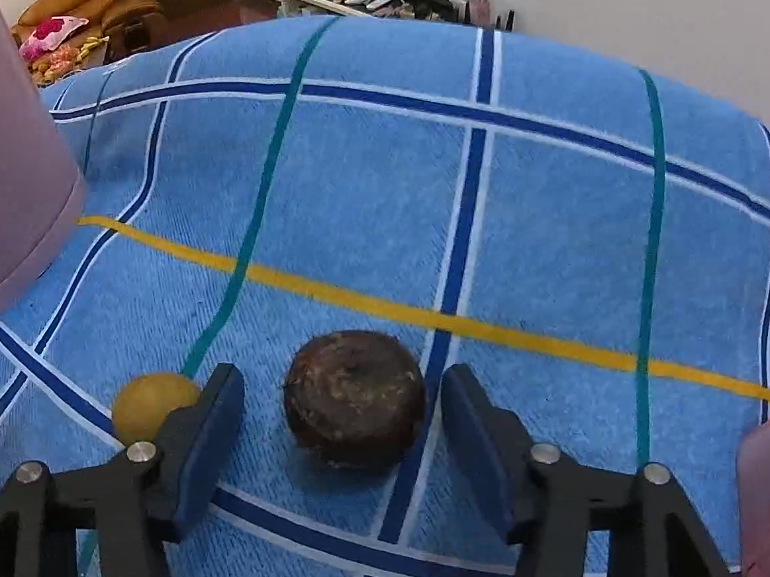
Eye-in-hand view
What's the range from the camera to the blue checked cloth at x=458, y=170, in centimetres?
14.5 centimetres

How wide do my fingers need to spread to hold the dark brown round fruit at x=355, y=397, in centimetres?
3.8 centimetres

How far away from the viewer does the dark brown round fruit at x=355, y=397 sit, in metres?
0.101 metres

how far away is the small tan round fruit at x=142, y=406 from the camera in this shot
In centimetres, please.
10.2 centimetres

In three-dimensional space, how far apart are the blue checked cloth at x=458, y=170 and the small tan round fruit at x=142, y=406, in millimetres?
134 millimetres

